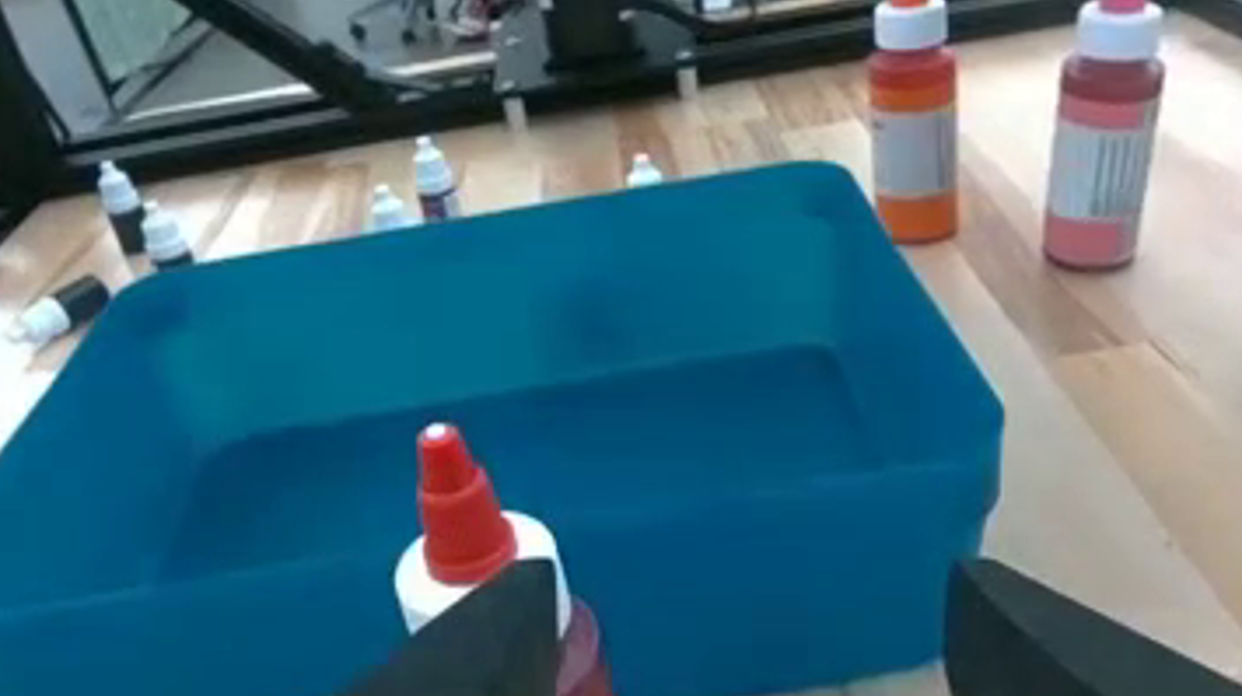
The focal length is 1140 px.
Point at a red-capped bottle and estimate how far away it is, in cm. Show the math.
Pixel: (1110, 71)
Endpoints: (1062, 96), (1155, 110)
Size in pixels = √((1155 − 1062)² + (110 − 96)²) = 94 px
True size ≈ 3.2 cm
Depth = focal length × true size / size in pixels = 1140 × 3.2 / 94 = 38.8 cm
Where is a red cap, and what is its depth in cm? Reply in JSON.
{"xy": [467, 522], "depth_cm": 16.8}
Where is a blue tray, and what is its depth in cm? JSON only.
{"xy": [690, 361], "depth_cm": 42.3}
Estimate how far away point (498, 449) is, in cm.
39.3
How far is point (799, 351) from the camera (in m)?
0.420
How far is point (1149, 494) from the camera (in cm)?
32.5
